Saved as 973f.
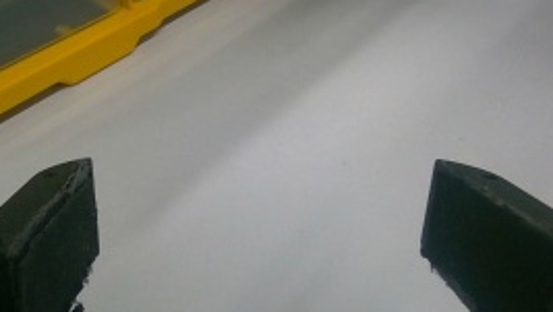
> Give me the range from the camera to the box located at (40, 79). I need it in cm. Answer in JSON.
{"value_cm": 25.7}
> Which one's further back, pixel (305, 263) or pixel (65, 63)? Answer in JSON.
{"value": "pixel (65, 63)"}
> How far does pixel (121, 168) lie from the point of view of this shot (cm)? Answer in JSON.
{"value_cm": 24.0}
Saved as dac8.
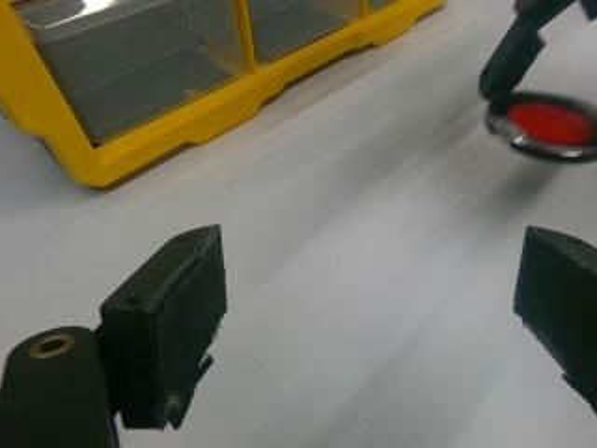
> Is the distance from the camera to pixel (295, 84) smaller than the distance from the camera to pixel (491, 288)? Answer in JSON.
{"value": false}
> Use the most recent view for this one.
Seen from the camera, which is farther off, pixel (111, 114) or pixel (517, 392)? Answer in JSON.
{"value": "pixel (111, 114)"}
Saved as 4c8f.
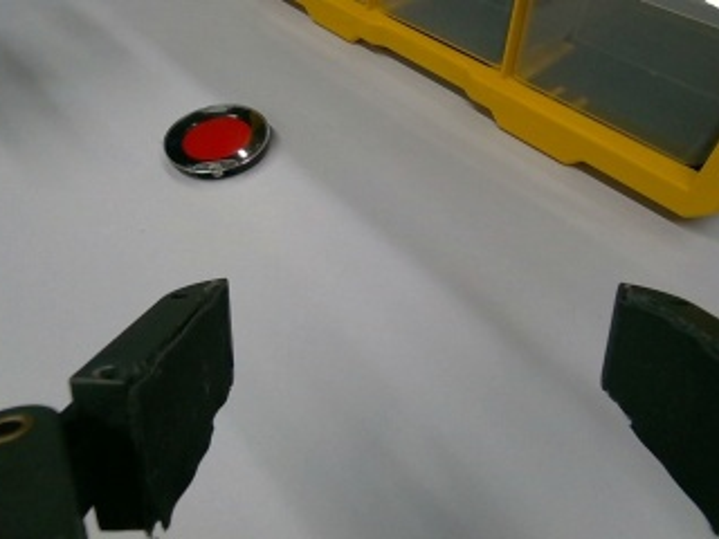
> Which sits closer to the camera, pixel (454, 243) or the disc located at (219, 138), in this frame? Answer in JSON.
{"value": "pixel (454, 243)"}
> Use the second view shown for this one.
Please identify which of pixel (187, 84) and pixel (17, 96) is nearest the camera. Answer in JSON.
{"value": "pixel (17, 96)"}
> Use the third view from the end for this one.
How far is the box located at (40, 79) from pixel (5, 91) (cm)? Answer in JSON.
{"value_cm": 2.2}
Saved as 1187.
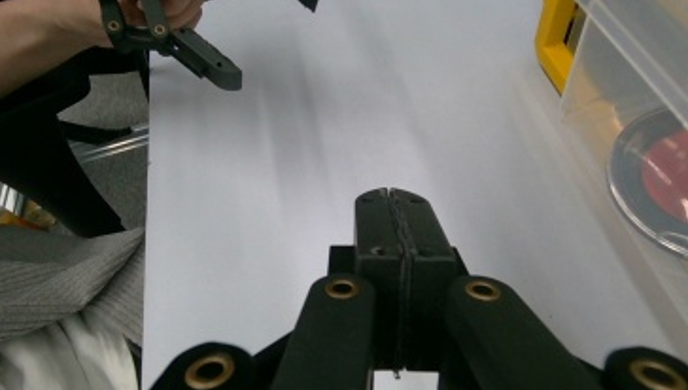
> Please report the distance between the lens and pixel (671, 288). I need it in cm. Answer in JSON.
{"value_cm": 23.9}
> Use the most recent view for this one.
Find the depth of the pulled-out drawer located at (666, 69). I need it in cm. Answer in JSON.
{"value_cm": 20.2}
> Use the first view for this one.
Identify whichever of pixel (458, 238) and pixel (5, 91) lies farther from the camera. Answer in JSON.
{"value": "pixel (5, 91)"}
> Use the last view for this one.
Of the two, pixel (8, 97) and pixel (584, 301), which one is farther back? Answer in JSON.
{"value": "pixel (8, 97)"}
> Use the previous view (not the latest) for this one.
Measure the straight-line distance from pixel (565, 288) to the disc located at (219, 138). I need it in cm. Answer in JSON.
{"value_cm": 21.0}
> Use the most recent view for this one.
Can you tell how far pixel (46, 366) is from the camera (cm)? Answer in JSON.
{"value_cm": 33.4}
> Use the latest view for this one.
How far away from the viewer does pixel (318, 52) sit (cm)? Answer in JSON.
{"value_cm": 38.4}
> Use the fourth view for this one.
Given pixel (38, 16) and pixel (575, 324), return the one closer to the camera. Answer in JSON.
{"value": "pixel (575, 324)"}
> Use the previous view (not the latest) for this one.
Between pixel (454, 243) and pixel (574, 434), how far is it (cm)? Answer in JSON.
{"value_cm": 10.2}
